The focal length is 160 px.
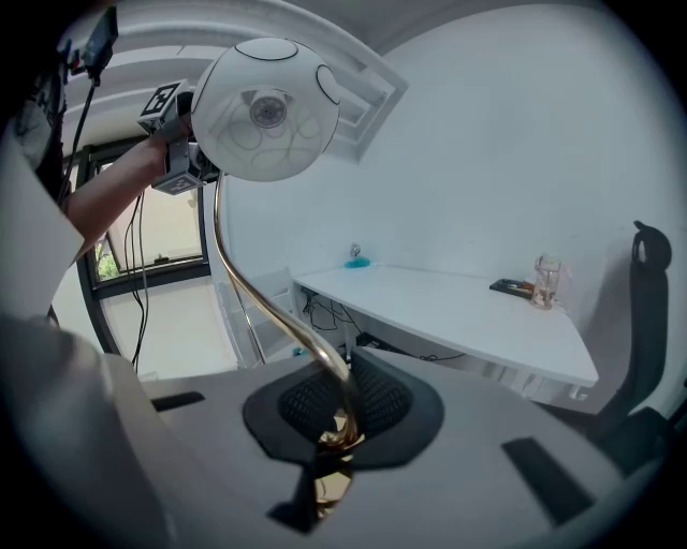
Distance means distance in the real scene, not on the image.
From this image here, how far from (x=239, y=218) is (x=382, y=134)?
1078 mm

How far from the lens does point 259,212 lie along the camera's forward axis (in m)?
0.775

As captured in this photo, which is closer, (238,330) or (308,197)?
(238,330)

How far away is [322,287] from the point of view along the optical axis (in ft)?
2.411

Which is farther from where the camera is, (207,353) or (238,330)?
(207,353)

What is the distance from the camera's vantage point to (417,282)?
2.359 feet

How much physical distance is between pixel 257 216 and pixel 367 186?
2.665ft

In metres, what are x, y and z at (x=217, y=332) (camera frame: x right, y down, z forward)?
(-0.928, 0.444, 0.951)

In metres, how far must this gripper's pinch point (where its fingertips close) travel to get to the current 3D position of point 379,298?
0.485

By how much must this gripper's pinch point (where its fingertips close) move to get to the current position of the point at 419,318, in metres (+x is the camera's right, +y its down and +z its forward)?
(0.207, 0.076, 0.303)

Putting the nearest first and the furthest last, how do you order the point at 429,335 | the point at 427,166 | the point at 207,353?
1. the point at 429,335
2. the point at 427,166
3. the point at 207,353

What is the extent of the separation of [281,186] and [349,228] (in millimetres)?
555

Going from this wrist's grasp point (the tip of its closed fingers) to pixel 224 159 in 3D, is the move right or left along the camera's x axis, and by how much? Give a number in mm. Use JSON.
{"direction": "left", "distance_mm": 160}

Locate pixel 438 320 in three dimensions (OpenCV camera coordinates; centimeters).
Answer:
(24.8, 13.0, 39.0)

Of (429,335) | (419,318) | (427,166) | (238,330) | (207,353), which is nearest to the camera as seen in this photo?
(429,335)

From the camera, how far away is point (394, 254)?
1.080m

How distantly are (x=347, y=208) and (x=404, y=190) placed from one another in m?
0.422

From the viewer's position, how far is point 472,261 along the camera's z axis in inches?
27.63

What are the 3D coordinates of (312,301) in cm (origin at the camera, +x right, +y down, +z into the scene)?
(-20.5, 18.9, 99.1)

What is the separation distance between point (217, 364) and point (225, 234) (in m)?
1.034

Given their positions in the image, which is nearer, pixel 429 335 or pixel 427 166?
pixel 429 335

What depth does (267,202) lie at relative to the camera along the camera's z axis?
0.795m

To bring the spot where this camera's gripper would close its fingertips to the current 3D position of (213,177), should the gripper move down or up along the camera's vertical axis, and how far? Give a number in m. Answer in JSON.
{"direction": "up", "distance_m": 0.199}

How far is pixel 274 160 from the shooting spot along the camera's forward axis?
19.4cm

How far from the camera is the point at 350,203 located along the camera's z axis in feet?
3.797

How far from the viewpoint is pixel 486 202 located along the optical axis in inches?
23.28

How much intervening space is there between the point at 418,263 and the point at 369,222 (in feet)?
1.582
